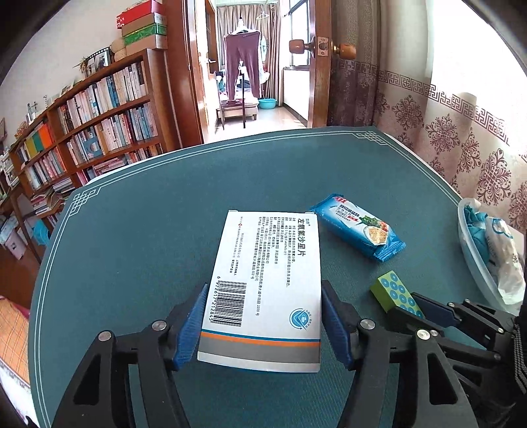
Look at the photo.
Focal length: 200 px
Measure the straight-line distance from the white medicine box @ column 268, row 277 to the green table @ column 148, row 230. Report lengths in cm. 18.3 cm
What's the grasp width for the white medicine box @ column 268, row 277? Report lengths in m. 0.063 m
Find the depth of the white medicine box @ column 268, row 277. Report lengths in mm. 113 mm
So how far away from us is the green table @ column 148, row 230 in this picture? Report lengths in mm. 221 mm
